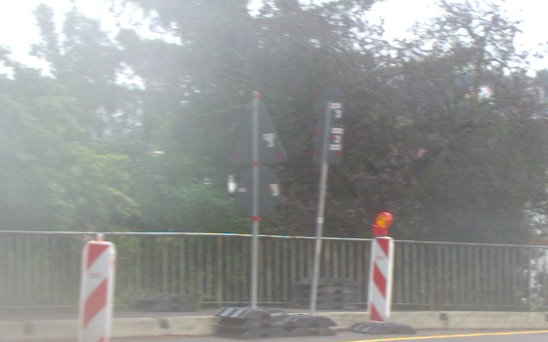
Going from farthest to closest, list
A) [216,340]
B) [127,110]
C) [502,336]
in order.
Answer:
[127,110] > [502,336] > [216,340]

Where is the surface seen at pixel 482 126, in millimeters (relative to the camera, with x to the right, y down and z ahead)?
(3098, -664, 28452)

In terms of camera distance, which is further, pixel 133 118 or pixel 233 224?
pixel 133 118

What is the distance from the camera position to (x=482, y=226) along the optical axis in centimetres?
2902

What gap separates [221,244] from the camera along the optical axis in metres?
29.7

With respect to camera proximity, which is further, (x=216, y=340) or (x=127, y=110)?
(x=127, y=110)

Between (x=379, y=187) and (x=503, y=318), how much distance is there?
3318mm

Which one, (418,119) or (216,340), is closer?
(216,340)

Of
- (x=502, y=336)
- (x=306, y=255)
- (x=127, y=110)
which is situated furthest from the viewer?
(x=127, y=110)

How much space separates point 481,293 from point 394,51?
3955mm

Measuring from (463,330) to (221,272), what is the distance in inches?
218

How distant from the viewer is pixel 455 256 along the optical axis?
1208 inches

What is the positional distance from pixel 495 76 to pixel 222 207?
14.8 feet

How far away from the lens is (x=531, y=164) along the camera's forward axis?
30463 millimetres

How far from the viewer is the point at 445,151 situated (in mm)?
28442

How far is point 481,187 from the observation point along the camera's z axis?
27835 millimetres

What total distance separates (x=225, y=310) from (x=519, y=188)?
18.7 feet

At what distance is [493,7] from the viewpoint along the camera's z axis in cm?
2833

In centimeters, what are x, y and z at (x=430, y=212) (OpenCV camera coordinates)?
(226, 60, 2767)

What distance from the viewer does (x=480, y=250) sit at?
31.0 meters

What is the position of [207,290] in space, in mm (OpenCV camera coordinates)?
(-991, 1776, 28267)

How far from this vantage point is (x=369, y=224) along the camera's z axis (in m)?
28.4

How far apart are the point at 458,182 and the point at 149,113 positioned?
576 cm
